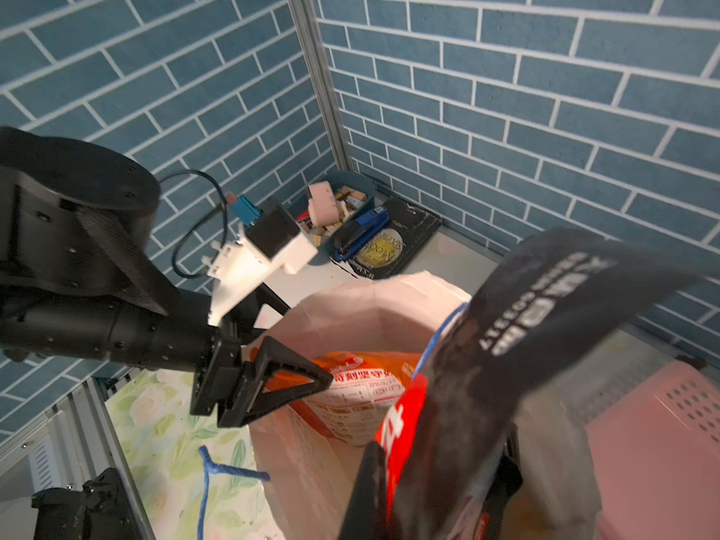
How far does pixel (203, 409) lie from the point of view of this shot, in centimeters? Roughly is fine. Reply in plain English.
Looking through the camera, pixel (203, 409) is about 22cm away.
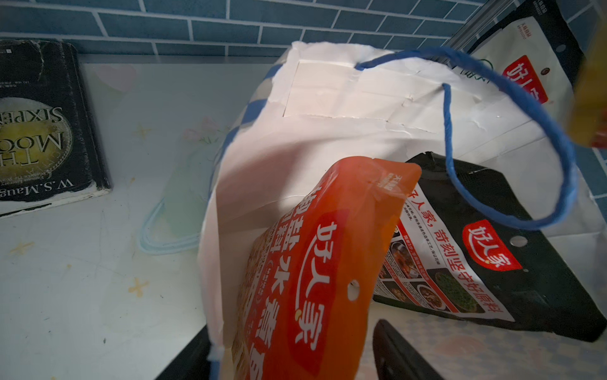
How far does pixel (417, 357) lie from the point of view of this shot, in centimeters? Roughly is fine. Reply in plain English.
Looking through the camera, pixel (417, 357) is about 7cm away.
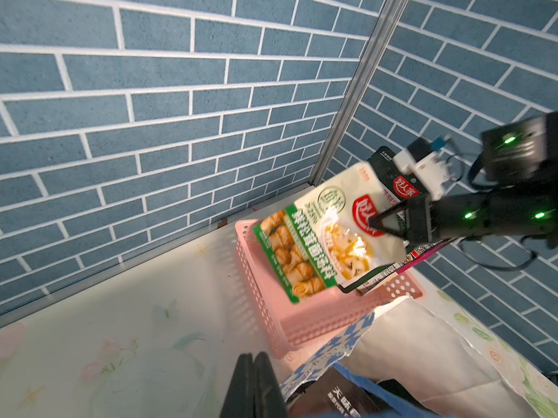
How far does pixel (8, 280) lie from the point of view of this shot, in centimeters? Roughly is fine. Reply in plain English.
Looking through the camera, pixel (8, 280) is about 30cm away.
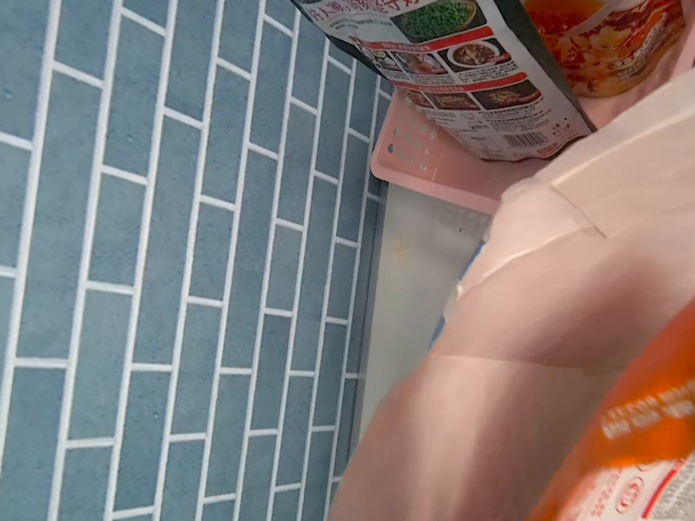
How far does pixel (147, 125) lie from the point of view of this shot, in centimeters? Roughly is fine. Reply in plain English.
Looking through the camera, pixel (147, 125) is about 42cm away.
